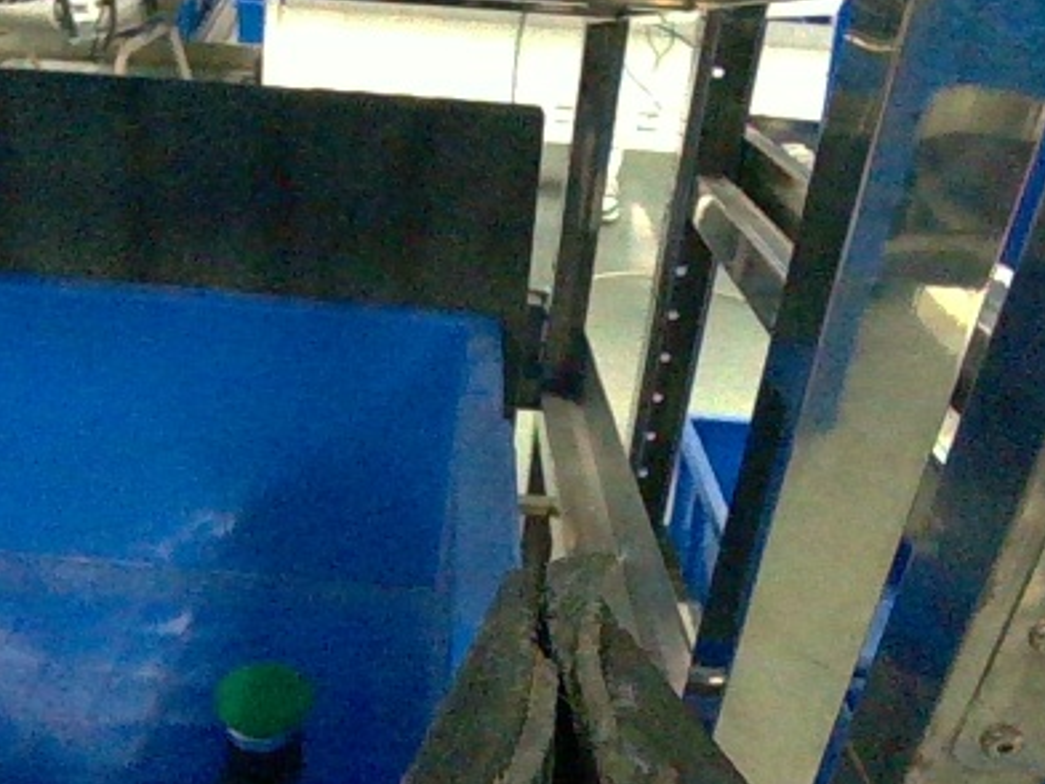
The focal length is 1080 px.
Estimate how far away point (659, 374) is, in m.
0.998
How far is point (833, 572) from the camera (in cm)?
28.9
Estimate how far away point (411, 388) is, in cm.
54.9
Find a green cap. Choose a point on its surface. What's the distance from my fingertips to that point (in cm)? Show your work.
Where the fingertips would meet: at (537, 594), depth ≈ 10.1 cm
Green cap: at (267, 697), depth ≈ 41.6 cm
Ahead = object depth - fingertip depth = 41.6 - 10.1 = 31.5 cm
Right of the fingertips ≈ -7.6 cm
Down from the fingertips ≈ 11.2 cm
Distance = √(ahead² + right² + down²) = √(31.5² + (-7.6)² + 11.2²) = 34.3 cm
